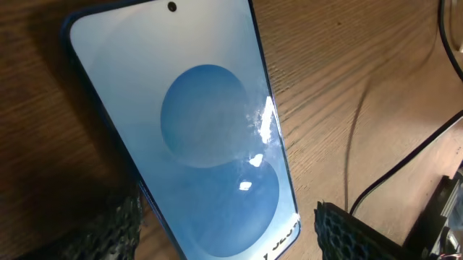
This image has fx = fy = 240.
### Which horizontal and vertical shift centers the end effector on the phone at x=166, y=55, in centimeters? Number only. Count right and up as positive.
(-2.3, 5.9)

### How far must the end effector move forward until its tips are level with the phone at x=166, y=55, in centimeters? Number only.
2.0

